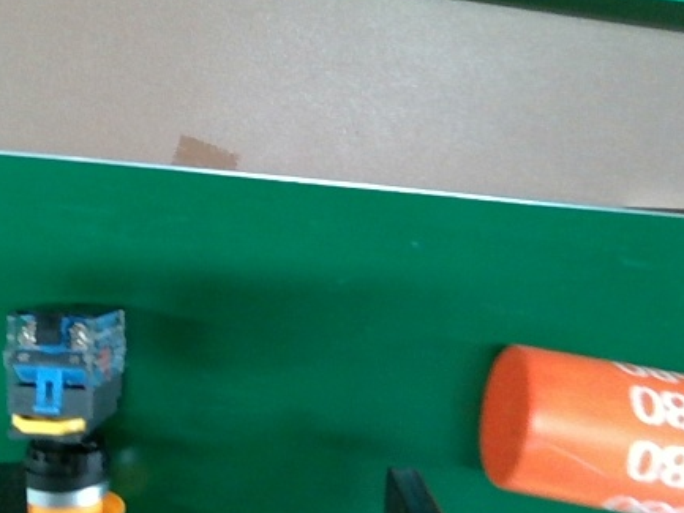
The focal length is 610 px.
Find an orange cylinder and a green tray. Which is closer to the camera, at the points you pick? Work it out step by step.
Orange cylinder: pixel (650, 442), depth ~ 17.1 cm
Green tray: pixel (319, 329), depth ~ 21.6 cm
Depths: 17.1 < 21.6
Closer: orange cylinder
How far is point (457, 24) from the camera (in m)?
0.27
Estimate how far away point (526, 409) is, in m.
0.18
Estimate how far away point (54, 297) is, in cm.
22.4
